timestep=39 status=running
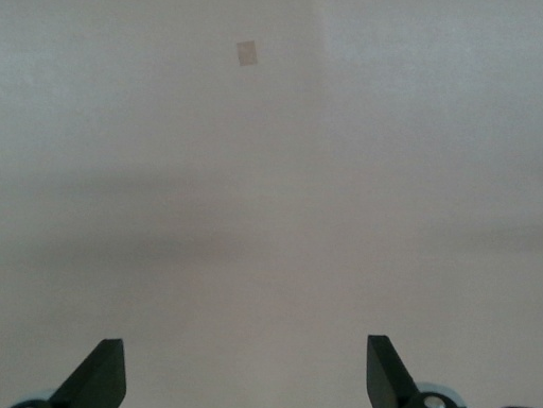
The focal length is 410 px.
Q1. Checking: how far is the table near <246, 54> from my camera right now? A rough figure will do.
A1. 53 cm

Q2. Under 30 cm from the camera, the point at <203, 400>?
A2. No

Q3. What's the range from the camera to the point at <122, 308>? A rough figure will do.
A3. 61 cm

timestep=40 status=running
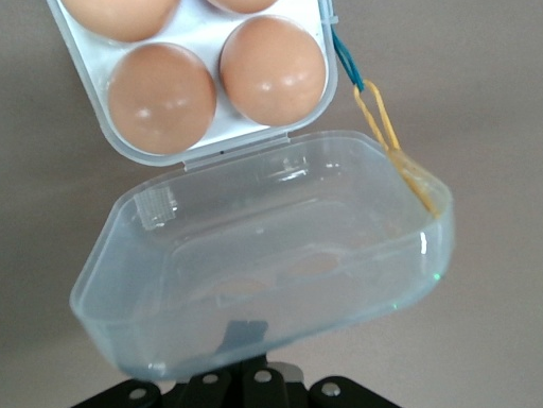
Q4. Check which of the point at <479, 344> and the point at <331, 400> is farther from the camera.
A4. The point at <479, 344>

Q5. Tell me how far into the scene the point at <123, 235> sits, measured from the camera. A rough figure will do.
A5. 19 cm

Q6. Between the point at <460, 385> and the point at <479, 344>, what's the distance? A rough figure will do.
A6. 5 cm

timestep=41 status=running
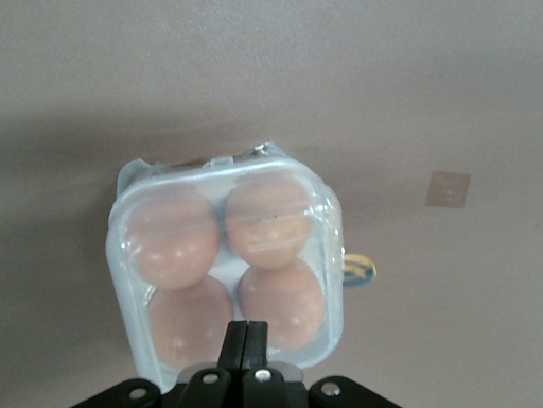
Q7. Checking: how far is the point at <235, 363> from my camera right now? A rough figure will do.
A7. 13 cm

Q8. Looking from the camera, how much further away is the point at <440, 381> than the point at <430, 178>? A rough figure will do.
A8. 5 cm

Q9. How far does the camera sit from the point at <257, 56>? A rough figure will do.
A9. 21 cm

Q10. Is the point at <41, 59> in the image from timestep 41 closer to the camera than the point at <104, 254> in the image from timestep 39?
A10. Yes

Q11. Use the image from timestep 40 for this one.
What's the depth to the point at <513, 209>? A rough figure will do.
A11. 28 cm

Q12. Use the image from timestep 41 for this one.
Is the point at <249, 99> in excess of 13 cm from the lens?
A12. Yes

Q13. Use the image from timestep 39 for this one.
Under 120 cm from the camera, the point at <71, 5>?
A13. Yes

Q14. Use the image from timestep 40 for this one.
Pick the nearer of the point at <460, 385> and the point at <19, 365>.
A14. The point at <19, 365>

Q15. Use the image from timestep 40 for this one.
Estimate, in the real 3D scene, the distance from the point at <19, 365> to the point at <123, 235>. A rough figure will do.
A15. 13 cm

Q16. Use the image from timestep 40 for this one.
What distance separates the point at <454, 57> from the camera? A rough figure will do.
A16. 22 cm

